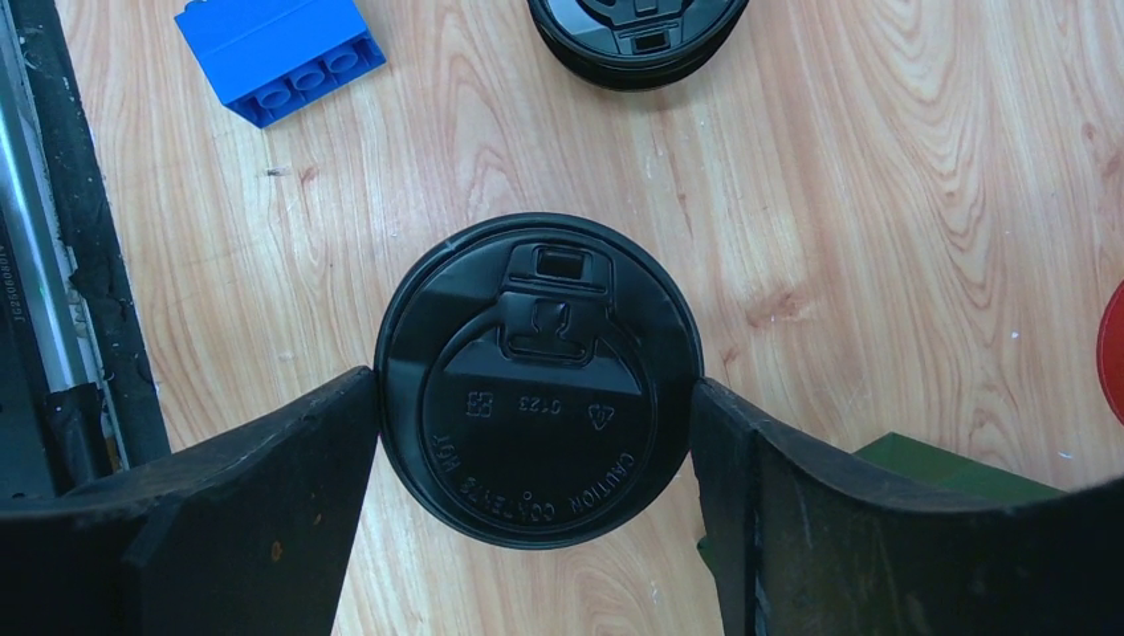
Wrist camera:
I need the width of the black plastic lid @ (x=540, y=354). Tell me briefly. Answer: 7.7 centimetres
